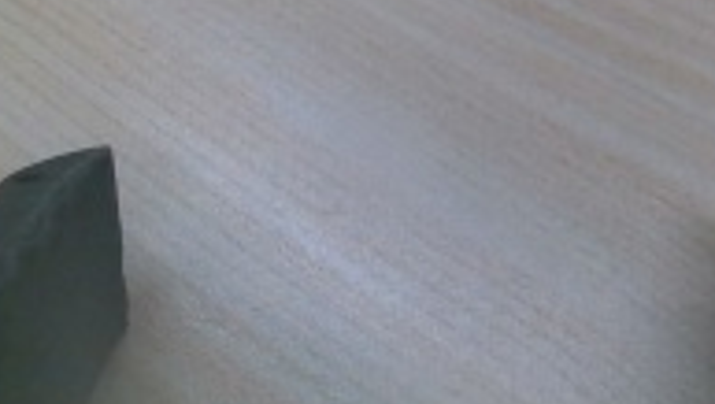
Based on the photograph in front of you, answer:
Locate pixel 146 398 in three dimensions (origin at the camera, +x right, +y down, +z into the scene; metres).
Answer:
(-0.026, 0.024, 0.100)

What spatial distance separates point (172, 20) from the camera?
4.97 inches

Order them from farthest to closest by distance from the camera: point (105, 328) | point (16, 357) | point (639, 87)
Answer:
point (639, 87) > point (105, 328) > point (16, 357)

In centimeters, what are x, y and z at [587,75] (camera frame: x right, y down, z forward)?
(3.6, -2.0, 12.3)

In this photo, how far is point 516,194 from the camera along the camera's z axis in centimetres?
11.4

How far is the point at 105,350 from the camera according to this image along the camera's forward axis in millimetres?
97

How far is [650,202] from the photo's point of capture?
0.114 metres

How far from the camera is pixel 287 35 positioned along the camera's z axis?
0.411 feet

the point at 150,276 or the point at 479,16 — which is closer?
the point at 150,276

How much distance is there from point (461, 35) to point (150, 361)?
6.7 cm

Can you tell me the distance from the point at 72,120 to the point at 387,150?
0.046m

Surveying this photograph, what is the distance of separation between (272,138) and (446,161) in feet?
0.083

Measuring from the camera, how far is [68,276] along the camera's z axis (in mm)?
78

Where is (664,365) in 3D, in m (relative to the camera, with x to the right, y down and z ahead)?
(0.039, 0.021, 0.103)

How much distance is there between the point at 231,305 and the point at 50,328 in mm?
33

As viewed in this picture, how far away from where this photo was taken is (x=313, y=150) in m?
0.116

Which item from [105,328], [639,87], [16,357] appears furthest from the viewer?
[639,87]

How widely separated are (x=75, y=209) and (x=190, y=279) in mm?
30

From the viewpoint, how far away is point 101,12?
12.6cm

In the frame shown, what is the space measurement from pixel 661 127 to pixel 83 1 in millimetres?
92

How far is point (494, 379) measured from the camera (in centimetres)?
10.2

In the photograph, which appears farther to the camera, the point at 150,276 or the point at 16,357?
the point at 150,276

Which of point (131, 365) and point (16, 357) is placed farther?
point (131, 365)
